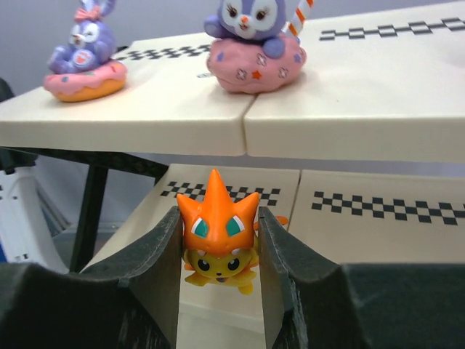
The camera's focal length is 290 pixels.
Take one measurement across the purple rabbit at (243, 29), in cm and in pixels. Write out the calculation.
True size ≈ 4.3 cm
Opposite edges: (204, 29), (281, 29)
Size in pixels = 281 - 204 = 77 px
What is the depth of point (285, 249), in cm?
8.9
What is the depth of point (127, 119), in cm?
16.8
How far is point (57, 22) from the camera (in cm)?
47.6
